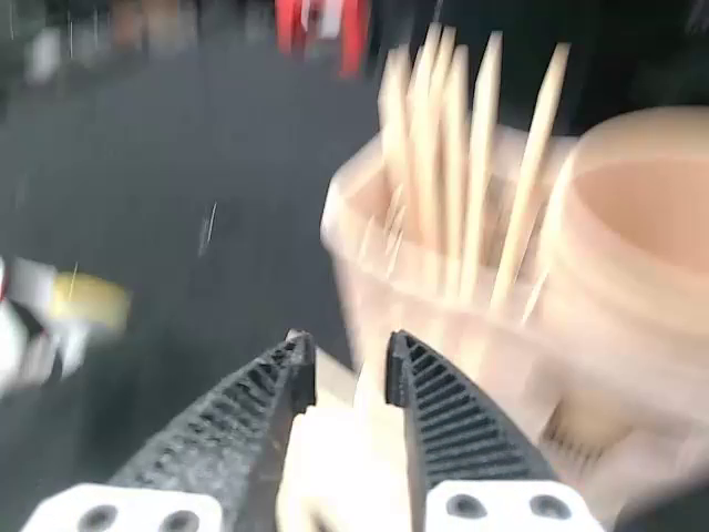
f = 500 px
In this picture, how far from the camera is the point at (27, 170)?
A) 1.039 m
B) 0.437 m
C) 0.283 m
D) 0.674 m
B
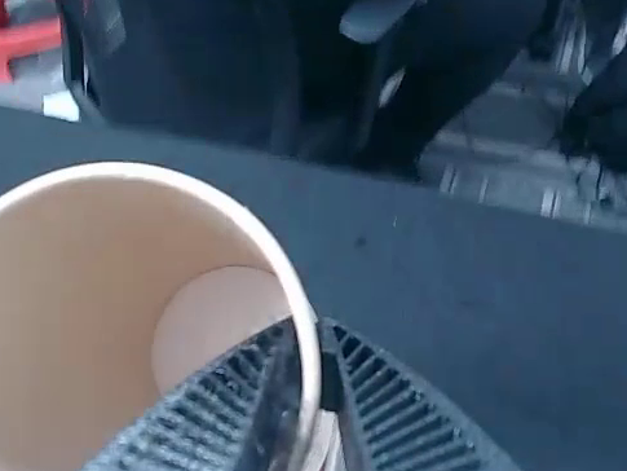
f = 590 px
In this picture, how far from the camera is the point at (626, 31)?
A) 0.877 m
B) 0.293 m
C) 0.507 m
A
